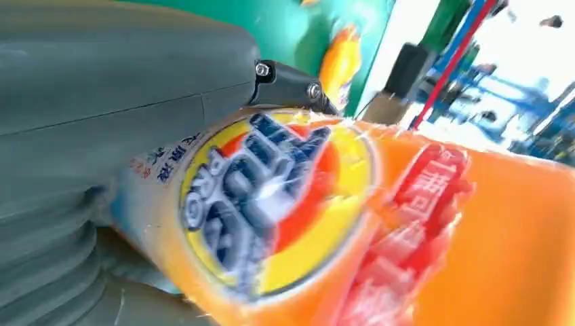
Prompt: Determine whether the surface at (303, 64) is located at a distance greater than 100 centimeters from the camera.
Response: No.

